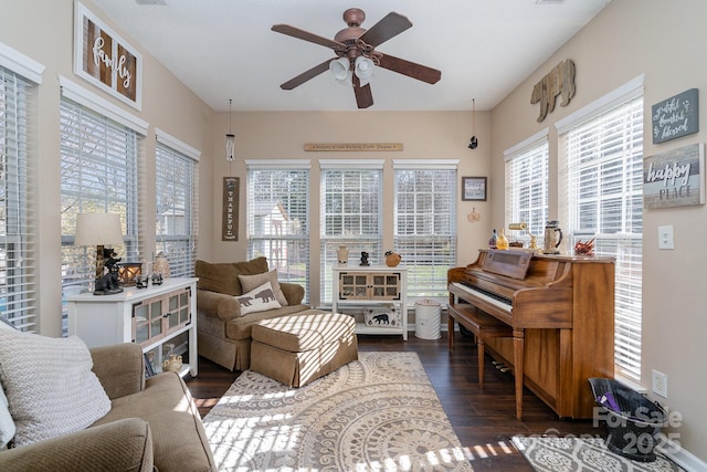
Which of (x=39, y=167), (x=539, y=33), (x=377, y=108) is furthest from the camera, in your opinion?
(x=377, y=108)

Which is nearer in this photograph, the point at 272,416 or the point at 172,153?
the point at 272,416

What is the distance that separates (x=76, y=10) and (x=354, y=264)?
330cm

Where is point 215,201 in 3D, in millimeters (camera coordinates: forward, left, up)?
(4195, 1788, 445)

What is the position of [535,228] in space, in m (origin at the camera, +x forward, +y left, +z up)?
(3.27, -1.84, 0.08)

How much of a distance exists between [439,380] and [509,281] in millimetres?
1025

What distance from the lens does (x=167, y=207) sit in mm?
3236

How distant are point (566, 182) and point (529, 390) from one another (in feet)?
5.76

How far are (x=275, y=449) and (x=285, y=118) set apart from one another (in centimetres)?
360

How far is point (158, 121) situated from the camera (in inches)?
119

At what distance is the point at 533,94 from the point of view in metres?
3.15

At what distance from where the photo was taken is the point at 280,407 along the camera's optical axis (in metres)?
2.30

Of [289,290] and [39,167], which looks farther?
[289,290]

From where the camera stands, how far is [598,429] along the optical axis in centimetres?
206

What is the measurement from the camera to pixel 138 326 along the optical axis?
211 cm

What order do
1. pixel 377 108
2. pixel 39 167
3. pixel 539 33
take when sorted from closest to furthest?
pixel 39 167
pixel 539 33
pixel 377 108

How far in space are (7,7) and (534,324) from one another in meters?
3.50

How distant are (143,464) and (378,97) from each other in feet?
12.0

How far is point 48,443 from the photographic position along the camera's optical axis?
945mm

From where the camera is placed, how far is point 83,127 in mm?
2232

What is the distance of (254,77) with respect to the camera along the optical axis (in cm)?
328

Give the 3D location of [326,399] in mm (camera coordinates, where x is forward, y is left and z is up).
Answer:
(2402, 201, -1217)
